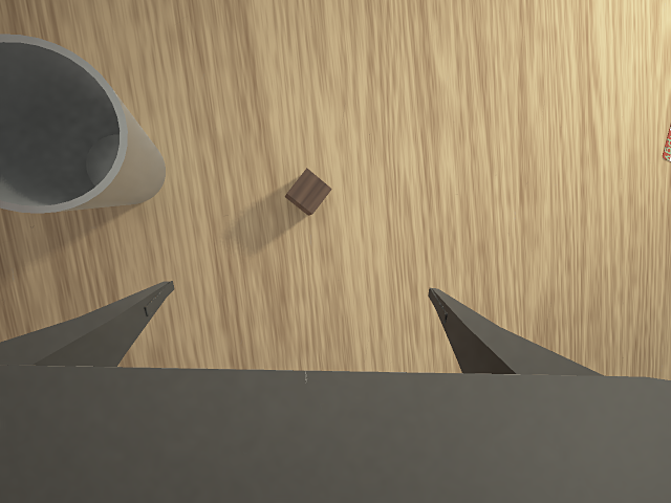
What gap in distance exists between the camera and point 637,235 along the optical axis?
12.50 inches

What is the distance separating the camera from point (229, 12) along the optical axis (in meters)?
0.21

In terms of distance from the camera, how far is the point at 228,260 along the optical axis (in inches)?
8.69

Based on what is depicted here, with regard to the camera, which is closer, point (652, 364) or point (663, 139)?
point (663, 139)

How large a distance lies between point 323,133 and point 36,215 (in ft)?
0.67

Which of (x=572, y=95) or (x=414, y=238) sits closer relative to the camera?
(x=414, y=238)

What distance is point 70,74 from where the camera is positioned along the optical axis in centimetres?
13.4

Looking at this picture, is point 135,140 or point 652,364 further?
point 652,364

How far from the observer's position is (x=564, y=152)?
0.940ft

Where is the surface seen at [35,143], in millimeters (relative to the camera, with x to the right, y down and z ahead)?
(-160, -58, 155)

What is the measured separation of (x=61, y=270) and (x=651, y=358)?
0.58m

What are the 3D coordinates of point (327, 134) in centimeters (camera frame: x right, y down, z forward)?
(-0.6, -9.3, 23.1)

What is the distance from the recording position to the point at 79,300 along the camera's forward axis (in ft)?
0.66

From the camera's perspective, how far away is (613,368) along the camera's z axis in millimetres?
324

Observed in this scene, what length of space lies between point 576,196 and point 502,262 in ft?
0.35

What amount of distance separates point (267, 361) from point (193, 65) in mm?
226

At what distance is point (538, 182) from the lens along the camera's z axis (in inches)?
11.10

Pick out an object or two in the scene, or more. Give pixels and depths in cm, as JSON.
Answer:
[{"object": "cup", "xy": [67, 134], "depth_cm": 17.2}, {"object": "cube", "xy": [308, 192], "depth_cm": 20.8}]
